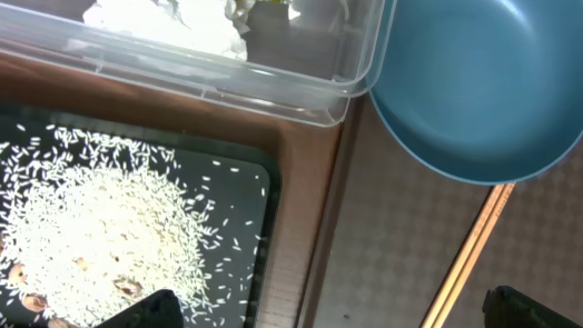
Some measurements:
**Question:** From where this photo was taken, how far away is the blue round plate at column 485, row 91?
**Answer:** about 335 mm

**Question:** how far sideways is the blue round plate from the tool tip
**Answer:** right 144 mm

